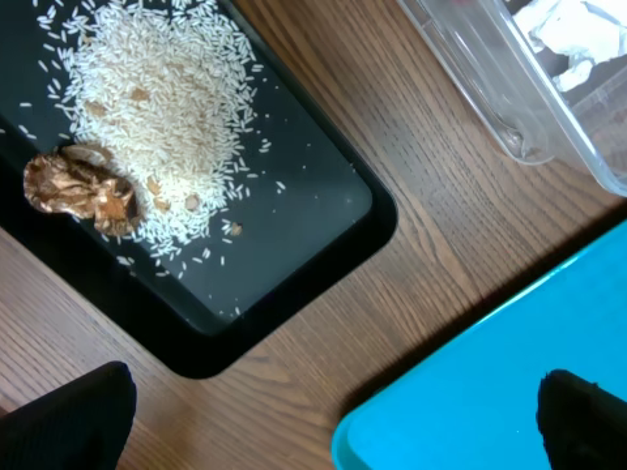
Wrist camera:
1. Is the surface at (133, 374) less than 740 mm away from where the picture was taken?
Yes.
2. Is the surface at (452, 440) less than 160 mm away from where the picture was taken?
No.
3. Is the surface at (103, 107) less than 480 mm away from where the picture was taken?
Yes.
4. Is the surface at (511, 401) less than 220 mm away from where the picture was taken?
No.
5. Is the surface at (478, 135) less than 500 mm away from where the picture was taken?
Yes.
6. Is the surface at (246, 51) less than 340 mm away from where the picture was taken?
Yes.
